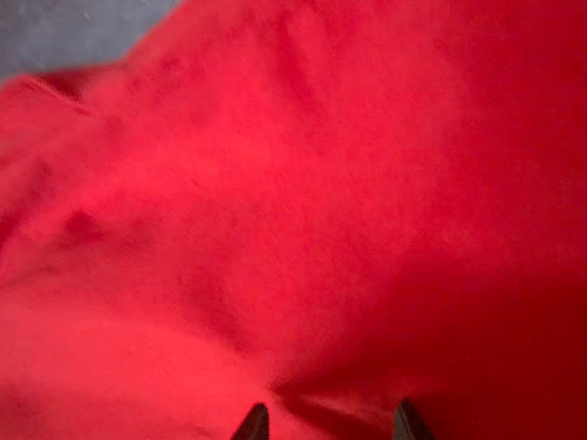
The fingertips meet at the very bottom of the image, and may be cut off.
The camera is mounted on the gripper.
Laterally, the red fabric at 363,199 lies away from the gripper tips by 1.3 cm to the right.
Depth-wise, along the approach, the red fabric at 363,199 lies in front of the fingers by 3.6 cm.
